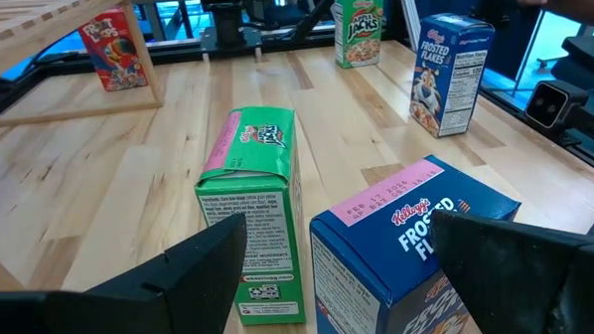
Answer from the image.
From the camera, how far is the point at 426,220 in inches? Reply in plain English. The distance from the camera to the point at 426,220 is 4.5 inches.
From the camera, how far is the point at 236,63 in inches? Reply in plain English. The distance from the camera to the point at 236,63 is 26.2 inches.
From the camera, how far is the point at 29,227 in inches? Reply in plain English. The distance from the camera to the point at 29,227 is 12.1 inches.
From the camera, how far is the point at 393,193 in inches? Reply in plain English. The distance from the camera to the point at 393,193 is 4.9 inches.
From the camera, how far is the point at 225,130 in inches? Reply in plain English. The distance from the camera to the point at 225,130 is 6.9 inches.
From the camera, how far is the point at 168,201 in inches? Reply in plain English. The distance from the camera to the point at 168,201 is 12.8 inches.
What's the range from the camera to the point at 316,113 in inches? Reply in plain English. The point at 316,113 is at a depth of 18.1 inches.
